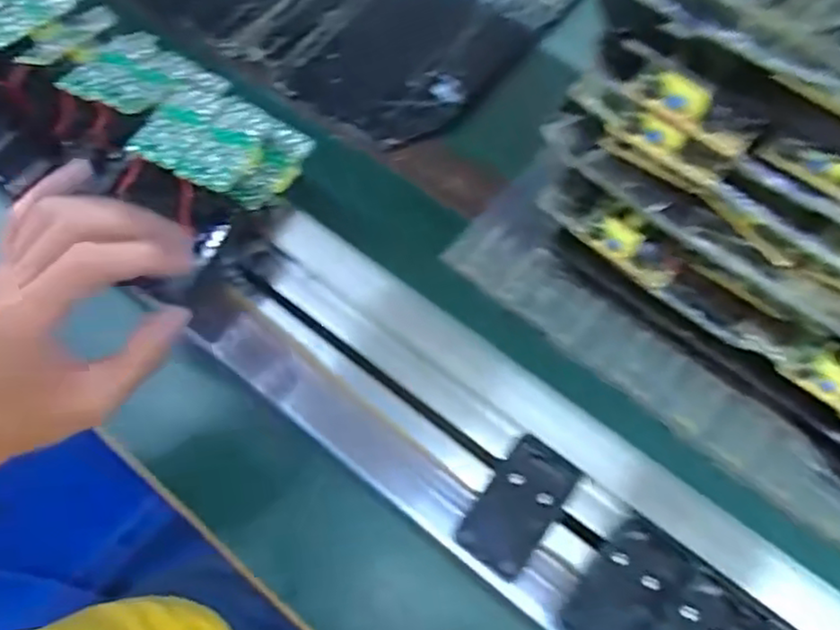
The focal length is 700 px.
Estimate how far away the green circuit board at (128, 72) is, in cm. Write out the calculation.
Edges: (55, 84), (201, 70)
True span ~ 10.2 cm
Span in the image = sqrt((201 - 55)**2 + (84 - 70)**2) = 147 px
Depth = focal length * true span / span in the image = 700 * 10.2 / 147 = 48.6 cm
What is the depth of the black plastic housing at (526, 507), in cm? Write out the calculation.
Edges: (555, 452), (480, 562)
True span ~ 7.4 cm
Span in the image = sqrt((555 - 480)**2 + (562 - 452)**2) = 133 px
Depth = focal length * true span / span in the image = 700 * 7.4 / 133 = 38.9 cm
